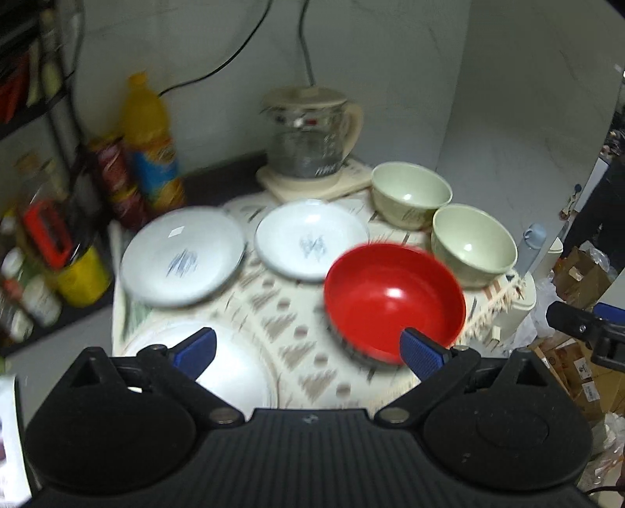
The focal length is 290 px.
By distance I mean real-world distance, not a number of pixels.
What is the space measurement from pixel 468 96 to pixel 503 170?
303 millimetres

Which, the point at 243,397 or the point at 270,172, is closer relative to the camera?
the point at 243,397

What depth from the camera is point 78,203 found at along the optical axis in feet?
0.960

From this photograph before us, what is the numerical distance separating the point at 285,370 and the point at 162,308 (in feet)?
0.656

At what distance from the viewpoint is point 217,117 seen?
0.512 metres

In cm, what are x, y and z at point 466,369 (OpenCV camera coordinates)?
(5.0, 3.5, 7.7)

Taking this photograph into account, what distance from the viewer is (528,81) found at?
0.603 metres

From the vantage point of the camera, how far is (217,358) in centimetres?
32.2

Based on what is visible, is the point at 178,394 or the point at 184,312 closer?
the point at 178,394

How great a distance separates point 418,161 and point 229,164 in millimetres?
753

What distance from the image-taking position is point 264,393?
28.9 cm

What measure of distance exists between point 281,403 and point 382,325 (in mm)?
157

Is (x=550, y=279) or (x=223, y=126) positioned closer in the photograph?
(x=223, y=126)

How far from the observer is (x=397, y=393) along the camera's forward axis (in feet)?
1.026

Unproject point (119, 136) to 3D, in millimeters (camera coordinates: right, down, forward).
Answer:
(-315, -205, 376)

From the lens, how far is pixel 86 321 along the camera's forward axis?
353mm

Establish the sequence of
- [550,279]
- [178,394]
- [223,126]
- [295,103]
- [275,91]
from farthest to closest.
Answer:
1. [550,279]
2. [223,126]
3. [275,91]
4. [295,103]
5. [178,394]

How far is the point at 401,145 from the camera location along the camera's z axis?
897mm

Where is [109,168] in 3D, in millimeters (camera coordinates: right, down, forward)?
(-334, -153, 385)

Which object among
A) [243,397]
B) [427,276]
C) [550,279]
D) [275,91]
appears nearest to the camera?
[243,397]

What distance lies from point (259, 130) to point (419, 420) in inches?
24.91

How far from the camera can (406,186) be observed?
550 mm

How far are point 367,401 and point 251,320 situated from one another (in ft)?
0.591
